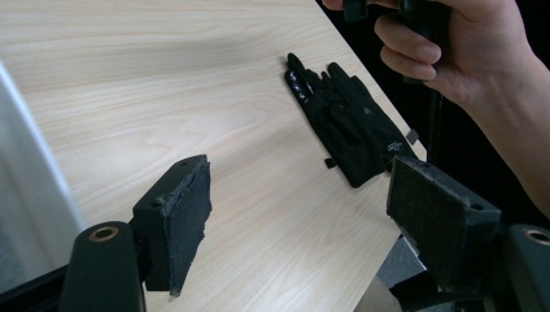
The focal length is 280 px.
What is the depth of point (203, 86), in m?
0.32
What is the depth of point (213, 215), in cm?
25.5
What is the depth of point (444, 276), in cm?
7.2
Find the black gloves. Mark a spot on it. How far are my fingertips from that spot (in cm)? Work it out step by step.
Where the fingertips would meet: at (300, 172), depth ≈ 11.2 cm
Black gloves: at (344, 120), depth ≈ 41.4 cm
Ahead = object depth - fingertip depth = 41.4 - 11.2 = 30.2 cm
Right of the fingertips ≈ 9.3 cm
Down from the fingertips ≈ -5.8 cm
Total distance = √(ahead² + right² + down²) = √(30.2² + 9.3² + (-5.8)²) = 32.1 cm
